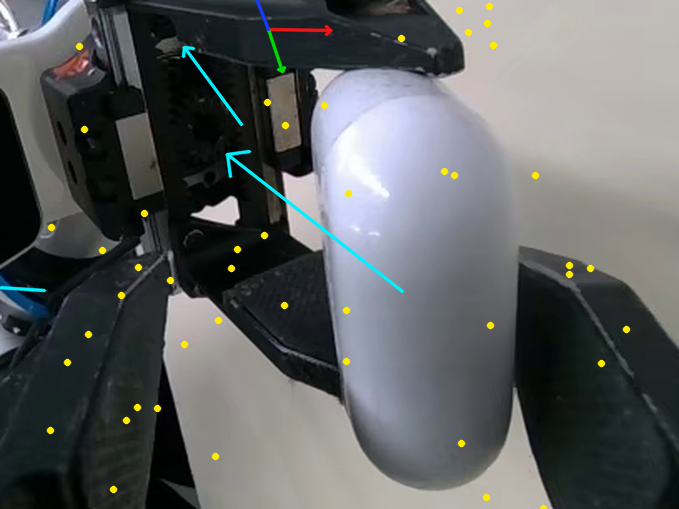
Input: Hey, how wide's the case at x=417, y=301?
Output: 0.021m.
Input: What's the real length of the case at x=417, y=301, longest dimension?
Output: 0.050m.
